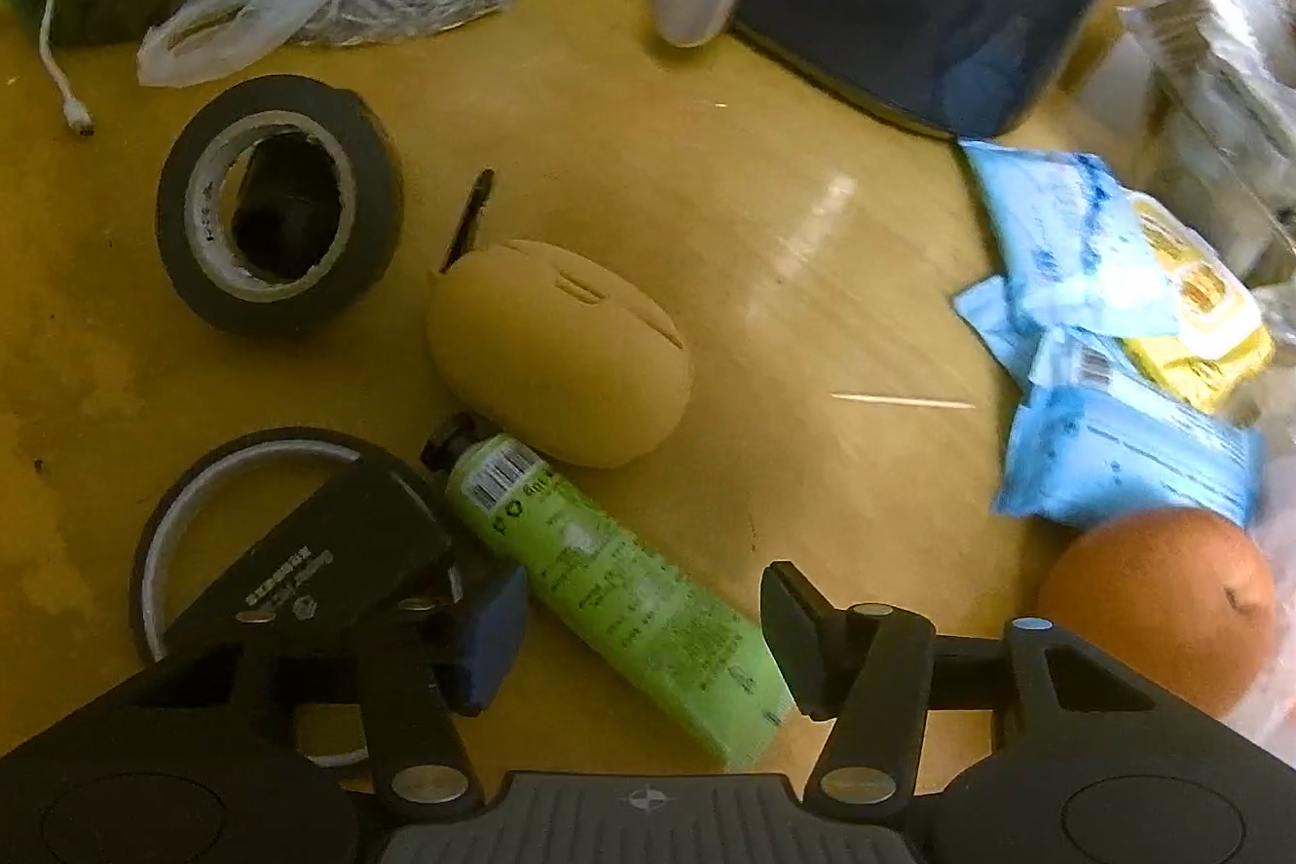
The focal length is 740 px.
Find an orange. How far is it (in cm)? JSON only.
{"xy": [1160, 619], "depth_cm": 15.7}
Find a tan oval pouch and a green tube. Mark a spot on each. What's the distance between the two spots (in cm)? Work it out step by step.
Tan oval pouch: at (555, 365), depth ≈ 17.0 cm
Green tube: at (616, 577), depth ≈ 16.5 cm
Offset across the image ≈ 5.1 cm
Depth offset = 17.0 − 16.5 = 0.5 cm
Total distance = √(offset across the image² + depth offset²) = √(5.1² + 0.5²) = 5.1 cm
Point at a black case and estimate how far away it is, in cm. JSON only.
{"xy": [312, 572], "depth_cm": 14.6}
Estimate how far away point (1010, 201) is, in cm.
29.5
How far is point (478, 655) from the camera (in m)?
0.095
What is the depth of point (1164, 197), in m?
0.312
